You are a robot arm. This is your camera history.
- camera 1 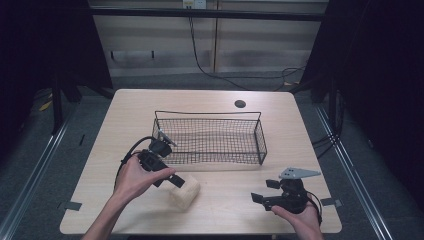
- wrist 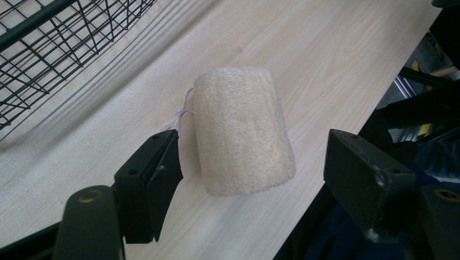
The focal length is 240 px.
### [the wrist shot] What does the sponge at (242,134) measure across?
About 5.6 centimetres

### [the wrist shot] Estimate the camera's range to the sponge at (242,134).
About 13.8 centimetres

